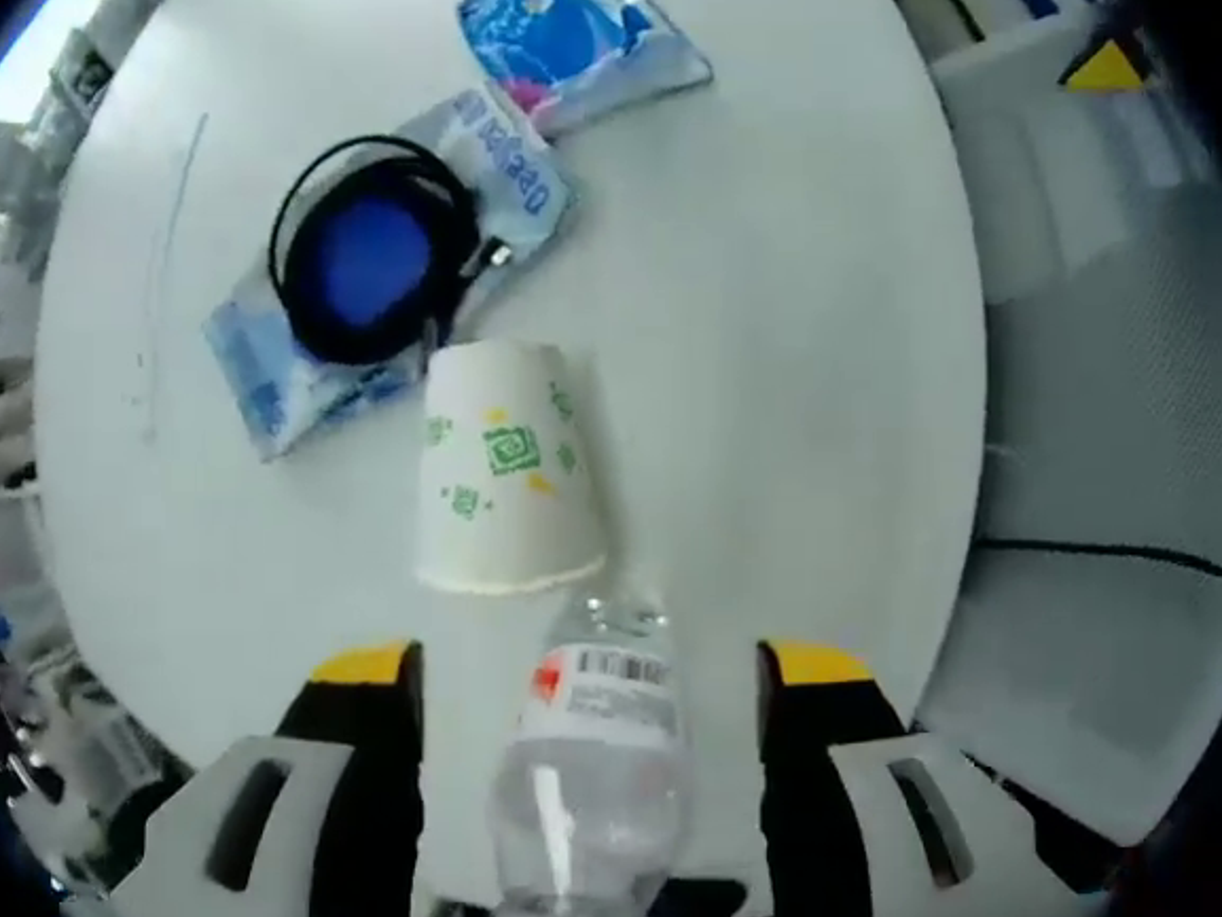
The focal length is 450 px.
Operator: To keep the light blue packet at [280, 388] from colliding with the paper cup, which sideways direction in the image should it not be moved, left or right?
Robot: right
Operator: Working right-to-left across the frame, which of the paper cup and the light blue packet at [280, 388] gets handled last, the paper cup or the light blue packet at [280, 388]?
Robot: the light blue packet
